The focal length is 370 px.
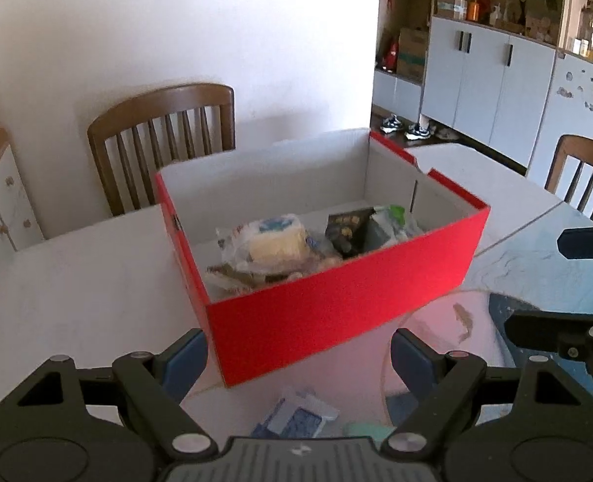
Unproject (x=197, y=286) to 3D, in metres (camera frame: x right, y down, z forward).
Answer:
(-0.066, 0.031, 0.240)

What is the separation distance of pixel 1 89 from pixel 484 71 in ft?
8.302

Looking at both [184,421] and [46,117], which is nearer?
[184,421]

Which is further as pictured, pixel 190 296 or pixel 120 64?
pixel 120 64

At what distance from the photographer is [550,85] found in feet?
5.341

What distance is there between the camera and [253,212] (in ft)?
1.493

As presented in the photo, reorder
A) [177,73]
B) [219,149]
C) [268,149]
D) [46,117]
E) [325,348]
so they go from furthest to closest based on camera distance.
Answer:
[219,149] > [177,73] > [46,117] > [268,149] > [325,348]

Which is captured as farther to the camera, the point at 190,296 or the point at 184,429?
the point at 190,296

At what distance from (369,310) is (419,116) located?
2.734 metres

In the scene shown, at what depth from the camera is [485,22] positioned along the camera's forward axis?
203.6 centimetres

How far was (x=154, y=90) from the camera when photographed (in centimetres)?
97.1

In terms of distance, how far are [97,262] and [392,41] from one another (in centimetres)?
304.8

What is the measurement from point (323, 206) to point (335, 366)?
0.248m

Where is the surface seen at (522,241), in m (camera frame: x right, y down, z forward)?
(0.326, 0.000, 0.458)

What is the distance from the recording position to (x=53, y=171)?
0.926m

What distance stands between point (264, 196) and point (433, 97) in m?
2.525

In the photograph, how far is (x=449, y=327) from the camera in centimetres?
34.4

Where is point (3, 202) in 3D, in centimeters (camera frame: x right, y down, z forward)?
(-69.4, -9.5, 66.4)

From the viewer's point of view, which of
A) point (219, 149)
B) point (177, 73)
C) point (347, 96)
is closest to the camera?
point (177, 73)

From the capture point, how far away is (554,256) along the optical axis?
433mm

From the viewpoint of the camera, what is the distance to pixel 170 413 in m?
0.067

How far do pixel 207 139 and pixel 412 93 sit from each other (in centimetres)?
214.6

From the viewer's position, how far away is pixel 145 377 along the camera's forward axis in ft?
0.273
